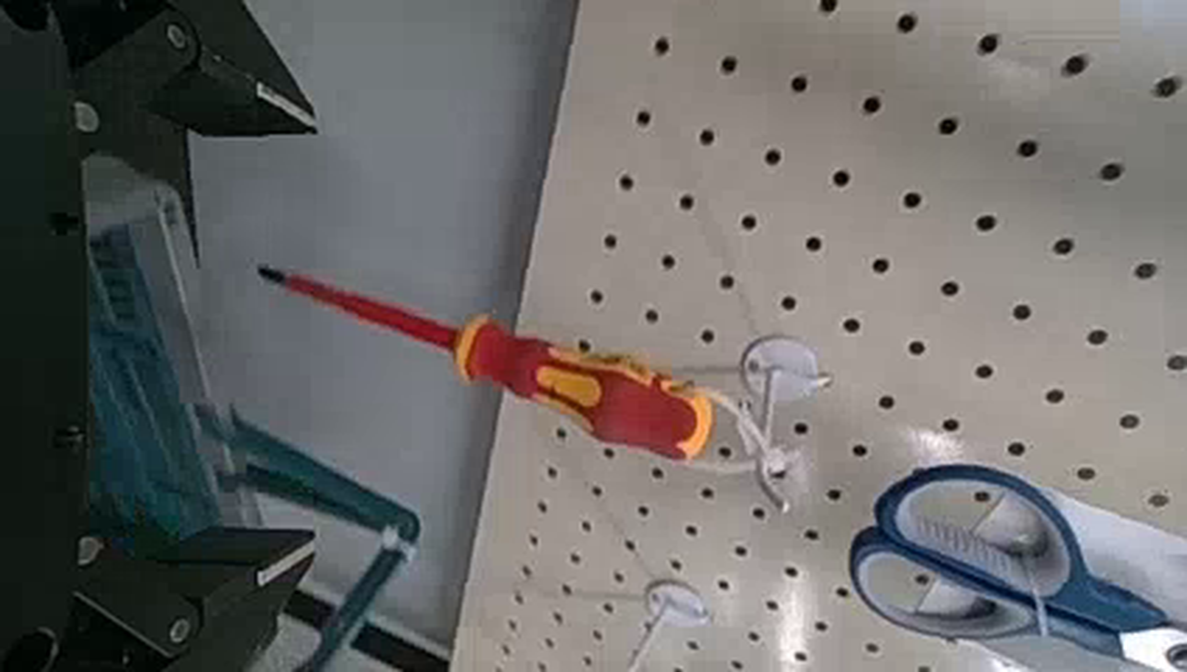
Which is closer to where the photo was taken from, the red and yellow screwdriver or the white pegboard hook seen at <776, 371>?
the red and yellow screwdriver

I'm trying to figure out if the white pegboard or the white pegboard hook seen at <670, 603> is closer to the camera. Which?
the white pegboard

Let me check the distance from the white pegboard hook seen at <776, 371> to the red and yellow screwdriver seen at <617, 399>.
104 millimetres

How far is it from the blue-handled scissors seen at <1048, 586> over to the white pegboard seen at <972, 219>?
135 millimetres

